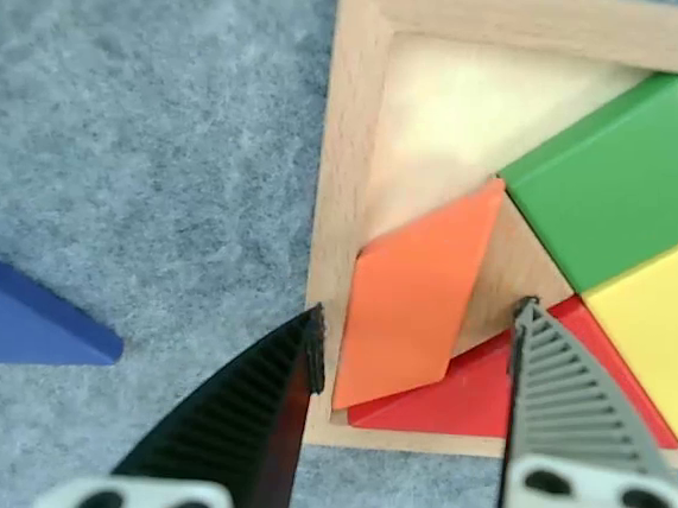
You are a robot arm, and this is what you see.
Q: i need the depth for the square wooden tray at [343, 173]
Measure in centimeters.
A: It's roughly 10.5 centimeters from the lens.
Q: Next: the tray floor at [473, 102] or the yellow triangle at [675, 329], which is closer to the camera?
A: Looks like the tray floor.
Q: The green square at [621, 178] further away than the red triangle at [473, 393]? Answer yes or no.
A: No.
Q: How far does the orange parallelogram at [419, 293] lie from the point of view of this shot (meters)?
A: Around 0.120 meters.
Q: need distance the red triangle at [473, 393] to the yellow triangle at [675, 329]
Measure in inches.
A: Roughly 2.0 inches.
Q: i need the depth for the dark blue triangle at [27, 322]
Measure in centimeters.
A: 12.5 centimeters, roughly.
